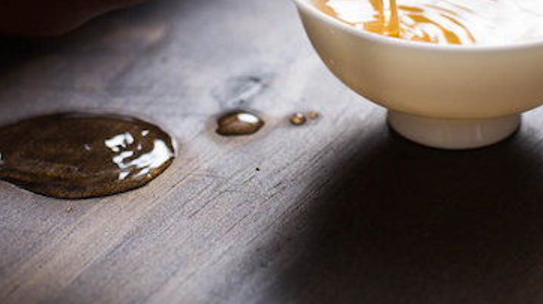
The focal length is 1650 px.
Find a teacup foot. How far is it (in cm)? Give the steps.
Pixel: (453, 131)
Edge pixels: (390, 126), (515, 131)
Span in the image = √((515 - 390)² + (131 - 126)²) = 125 px
True span ≈ 2.5 cm
Depth = focal length · true span / span in the image = 1650 · 2.5 / 125 = 33.0 cm
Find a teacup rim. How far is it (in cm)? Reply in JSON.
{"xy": [467, 50], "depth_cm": 30.1}
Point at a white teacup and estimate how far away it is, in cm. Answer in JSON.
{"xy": [461, 72], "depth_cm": 30.4}
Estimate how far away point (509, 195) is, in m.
0.321
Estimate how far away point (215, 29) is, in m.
0.385
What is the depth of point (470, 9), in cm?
33.4
